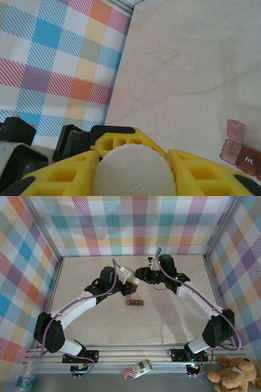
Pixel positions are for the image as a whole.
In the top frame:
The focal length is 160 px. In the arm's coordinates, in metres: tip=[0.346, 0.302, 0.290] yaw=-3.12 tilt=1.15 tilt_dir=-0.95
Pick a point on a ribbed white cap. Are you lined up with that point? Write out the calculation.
Ribbed white cap: pixel (134, 177)
Where the gripper would land if lowered straight down: (131, 159)
Error right in the picture ≈ 0.013 m
Error up in the picture ≈ -0.008 m
Picture right, in the arm's axes = (cos(yaw), sin(yaw)) = (cos(-3.12), sin(-3.12)) = (-1.000, -0.022)
Picture up, in the arm's axes = (-sin(yaw), cos(yaw)) = (0.022, -1.000)
Move = error right × picture right + error up × picture up = 0.013 × (-1.000, -0.022) + (-0.008) × (0.022, -1.000) = (-0.013, 0.008) m
Goal = tip + move = (0.346, 0.302) + (-0.013, 0.008) = (0.333, 0.310) m
Distance to move = √((-0.013)² + 0.008²) = 0.015 m
Lined up (within 0.02 m)? 0.015 < 0.02, so yes
